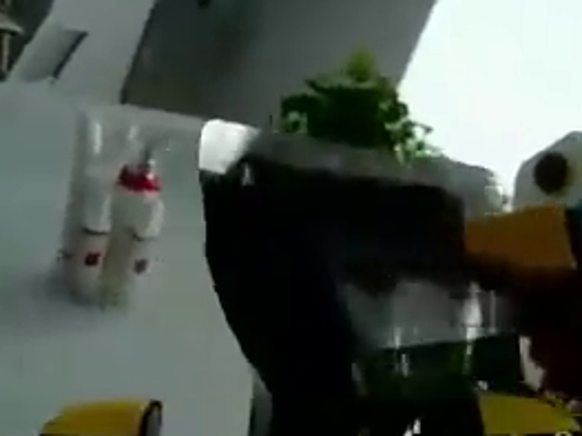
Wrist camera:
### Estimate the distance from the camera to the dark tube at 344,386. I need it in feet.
About 0.4 ft.

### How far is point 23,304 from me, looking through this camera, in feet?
About 1.2 ft.

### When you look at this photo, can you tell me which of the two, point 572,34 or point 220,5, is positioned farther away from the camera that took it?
Point 220,5.

